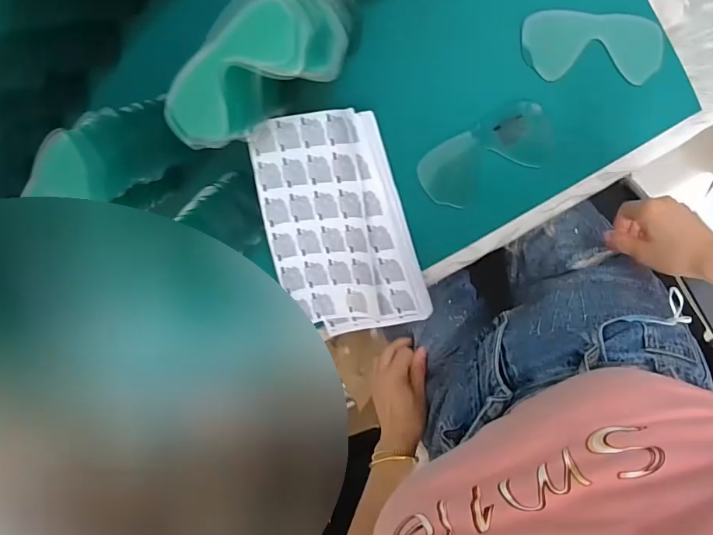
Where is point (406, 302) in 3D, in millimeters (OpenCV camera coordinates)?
(59, 42, 578)

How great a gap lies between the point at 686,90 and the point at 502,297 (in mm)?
401

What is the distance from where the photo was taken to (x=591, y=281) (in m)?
0.450

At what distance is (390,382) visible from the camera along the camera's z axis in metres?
0.555

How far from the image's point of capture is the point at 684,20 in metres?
0.369

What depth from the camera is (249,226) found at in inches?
22.17

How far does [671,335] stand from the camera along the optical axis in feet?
1.159

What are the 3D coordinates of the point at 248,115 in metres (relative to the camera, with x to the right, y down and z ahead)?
(-0.105, -0.137, 0.423)

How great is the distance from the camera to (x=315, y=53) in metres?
0.370

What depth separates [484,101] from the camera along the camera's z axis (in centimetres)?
47.4

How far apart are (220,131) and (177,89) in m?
0.057

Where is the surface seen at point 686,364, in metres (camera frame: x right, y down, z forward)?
(0.269, 0.090, 0.328)

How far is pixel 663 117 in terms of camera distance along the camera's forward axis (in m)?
0.426

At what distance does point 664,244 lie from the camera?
37.0cm
